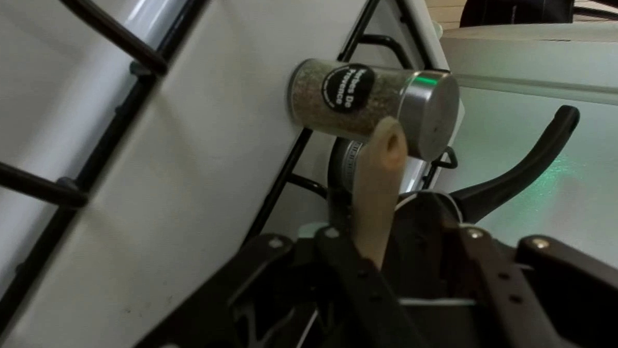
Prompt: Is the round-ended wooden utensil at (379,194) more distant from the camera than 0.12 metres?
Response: yes

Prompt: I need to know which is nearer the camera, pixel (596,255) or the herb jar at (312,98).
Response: the herb jar at (312,98)

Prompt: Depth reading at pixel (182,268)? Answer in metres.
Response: 0.205 metres

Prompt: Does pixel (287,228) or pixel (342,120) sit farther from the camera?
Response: pixel (287,228)

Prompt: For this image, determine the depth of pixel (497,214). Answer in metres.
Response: 0.481 metres

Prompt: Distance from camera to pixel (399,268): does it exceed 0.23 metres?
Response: yes

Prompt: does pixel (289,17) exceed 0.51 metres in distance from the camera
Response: no

